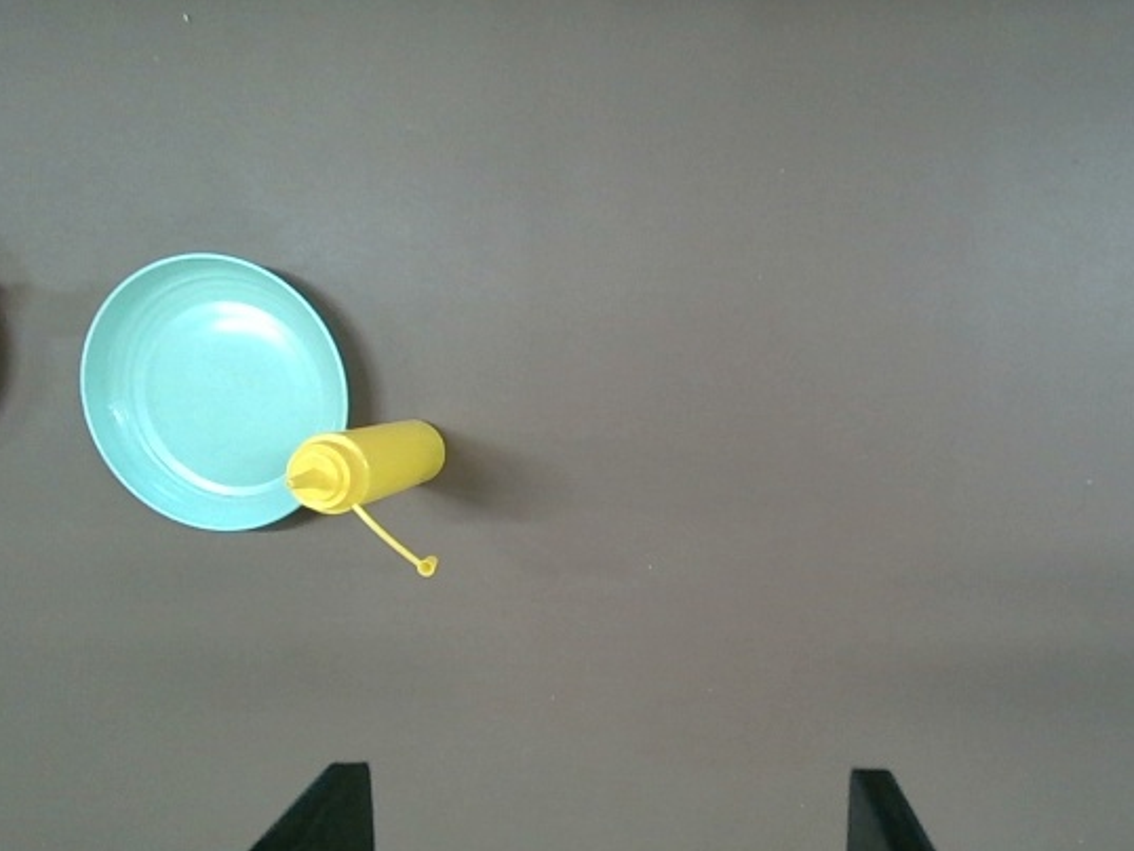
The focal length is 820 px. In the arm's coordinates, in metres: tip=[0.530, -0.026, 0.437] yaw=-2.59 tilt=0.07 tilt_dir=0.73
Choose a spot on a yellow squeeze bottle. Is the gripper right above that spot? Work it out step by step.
Yellow squeeze bottle: pixel (344, 470)
Spot straight below the gripper: (691, 494)
Gap right in the image ≈ -0.189 m
Gap up in the image ≈ 0.036 m
Image right, in the arm's axes = (cos(yaw), sin(yaw)) = (cos(-2.59), sin(-2.59)) = (-0.852, -0.524)
Image up, in the arm's axes = (-sin(yaw), cos(yaw)) = (0.524, -0.852)
Move = gap right * image right + gap up * image up = -0.189 * (-0.852, -0.524) + 0.036 * (0.524, -0.852) = (0.180, 0.068) m
New position = tip + move = (0.530, -0.026) + (0.180, 0.068) = (0.710, 0.042) m
Length of the move = sqrt(0.180^2 + 0.068^2) = 0.192 m
Lined up (within 0.02 m)? 0.192 >= 0.02, so no
